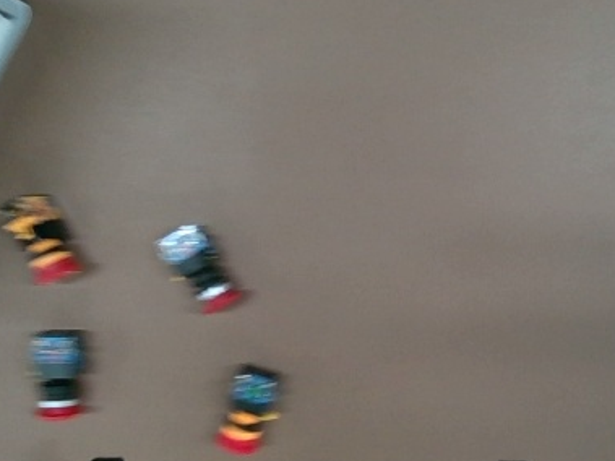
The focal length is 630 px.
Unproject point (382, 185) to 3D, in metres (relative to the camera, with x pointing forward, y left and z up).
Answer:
(0.567, -0.068, 0.040)

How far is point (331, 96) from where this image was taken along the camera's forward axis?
0.562 metres

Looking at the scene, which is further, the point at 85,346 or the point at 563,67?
the point at 85,346

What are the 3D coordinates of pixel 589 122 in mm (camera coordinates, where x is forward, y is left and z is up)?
(555, -255, 98)

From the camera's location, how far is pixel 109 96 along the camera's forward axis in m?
0.569

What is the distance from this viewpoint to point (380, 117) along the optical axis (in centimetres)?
56.2

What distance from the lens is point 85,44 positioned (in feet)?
1.855

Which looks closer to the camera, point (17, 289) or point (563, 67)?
point (563, 67)

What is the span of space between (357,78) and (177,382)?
1.060ft

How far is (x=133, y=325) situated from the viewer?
58.7cm

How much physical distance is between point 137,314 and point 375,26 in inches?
13.21

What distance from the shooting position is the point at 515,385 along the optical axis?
1.902ft

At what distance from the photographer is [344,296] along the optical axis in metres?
0.578

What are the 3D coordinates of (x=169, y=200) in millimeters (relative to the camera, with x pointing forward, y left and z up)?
(575, 123, 26)

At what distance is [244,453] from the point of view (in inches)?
23.43

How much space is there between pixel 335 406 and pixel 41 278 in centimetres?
28.6

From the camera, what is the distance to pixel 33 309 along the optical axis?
58.9 cm

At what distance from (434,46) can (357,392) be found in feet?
1.058

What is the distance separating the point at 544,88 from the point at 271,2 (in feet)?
0.827

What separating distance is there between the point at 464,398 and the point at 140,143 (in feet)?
1.244
